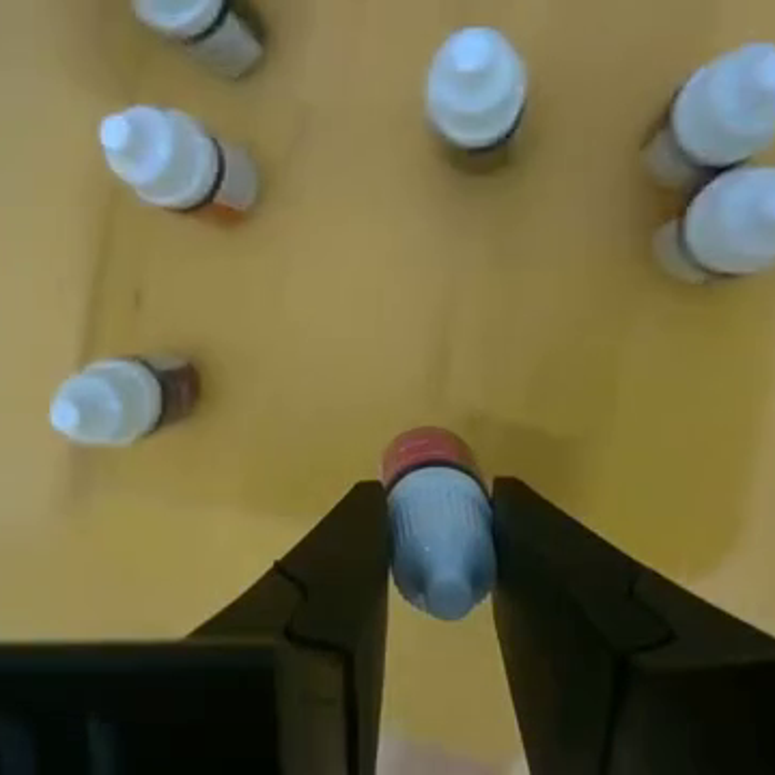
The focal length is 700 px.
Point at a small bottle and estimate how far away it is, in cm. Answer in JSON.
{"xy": [743, 227], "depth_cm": 11.2}
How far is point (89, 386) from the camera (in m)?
0.14
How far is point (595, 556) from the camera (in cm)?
7.8
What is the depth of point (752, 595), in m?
0.15
